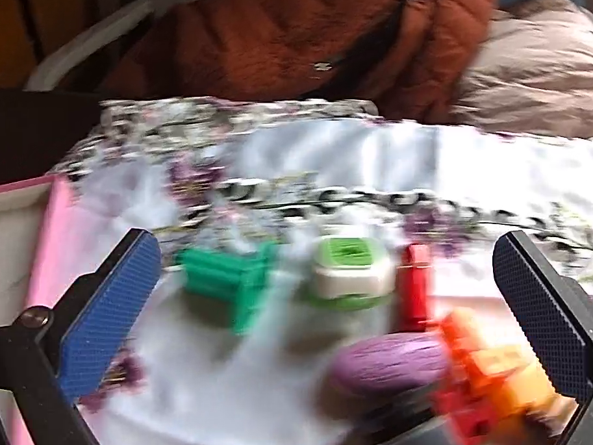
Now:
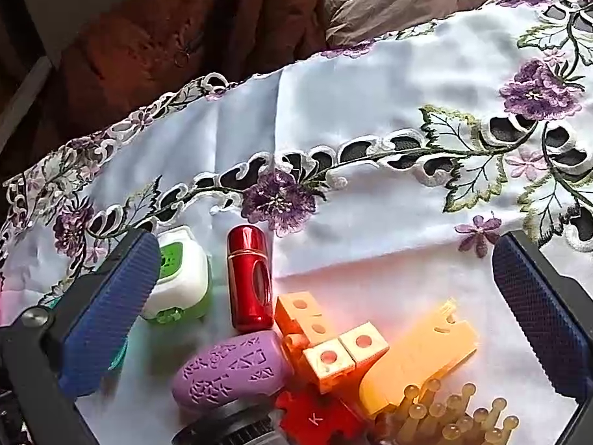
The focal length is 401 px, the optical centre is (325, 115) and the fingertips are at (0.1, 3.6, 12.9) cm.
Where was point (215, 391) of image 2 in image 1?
[388, 375]
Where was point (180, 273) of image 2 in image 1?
[372, 266]
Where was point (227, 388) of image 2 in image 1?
[399, 374]
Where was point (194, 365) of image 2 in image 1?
[365, 349]
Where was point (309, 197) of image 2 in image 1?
[463, 239]
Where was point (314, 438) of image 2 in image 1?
[462, 425]
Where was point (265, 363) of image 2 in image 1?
[436, 358]
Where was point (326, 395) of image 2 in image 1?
[479, 391]
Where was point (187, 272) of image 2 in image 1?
[382, 266]
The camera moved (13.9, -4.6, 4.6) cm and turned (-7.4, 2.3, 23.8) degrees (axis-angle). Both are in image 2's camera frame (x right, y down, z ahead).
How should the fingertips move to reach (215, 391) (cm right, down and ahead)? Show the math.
In image 1: (388, 375)
Lens distortion: too large to triangulate
Estimated depth: about 17.0 cm
Right of the camera: about -5.9 cm
Down from the camera: about 14.7 cm
From the fingertips = (right, down, depth) - fingertips = (-5.9, 14.7, 17.0) - (0.1, 3.6, 12.9) = (-6.0, 11.1, 4.1) cm
Between the fingers? no
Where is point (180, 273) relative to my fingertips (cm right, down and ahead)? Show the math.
In image 1: (372, 266)
Lens distortion: too large to triangulate
Estimated depth: about 21.1 cm
Right of the camera: about -8.5 cm
Down from the camera: about 9.3 cm
From the fingertips = (right, down, depth) - fingertips = (-8.5, 9.3, 21.1) - (0.1, 3.6, 12.9) = (-8.6, 5.7, 8.2) cm
Between the fingers? no
